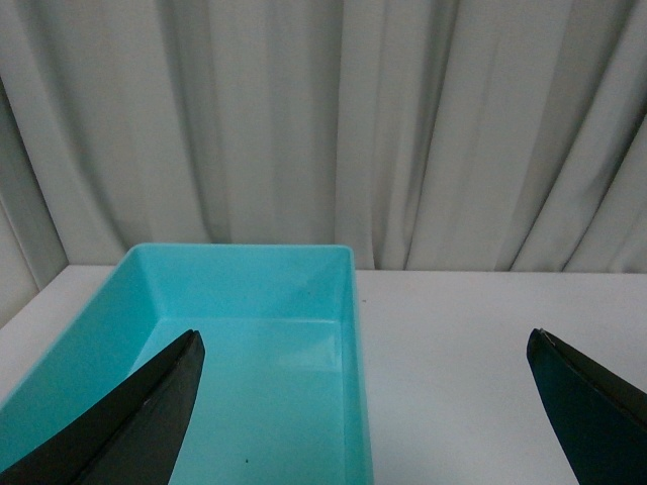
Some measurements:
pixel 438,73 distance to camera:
0.447 m
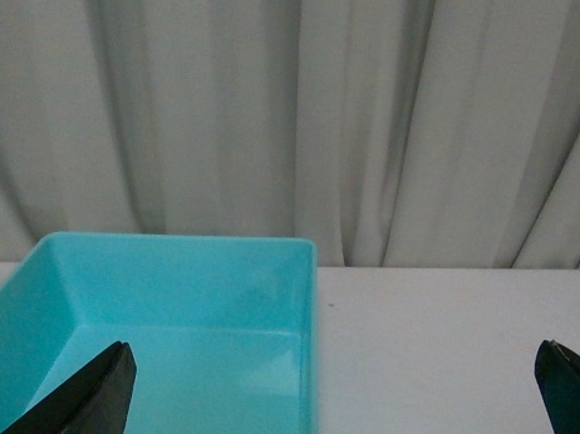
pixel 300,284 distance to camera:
0.453 m
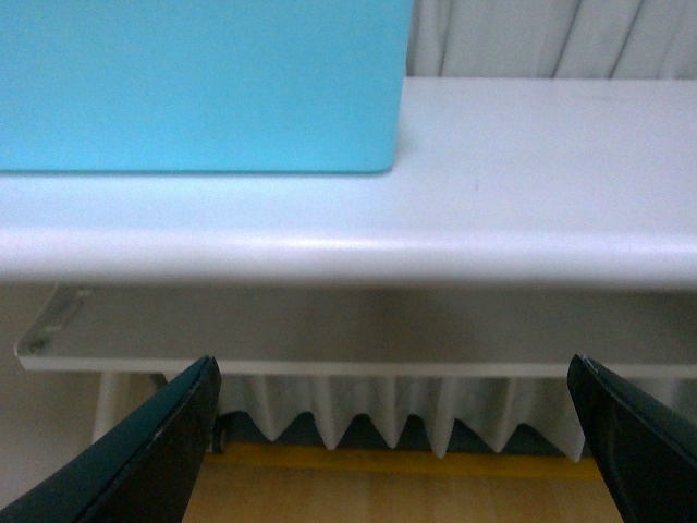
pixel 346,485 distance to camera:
0.842 m
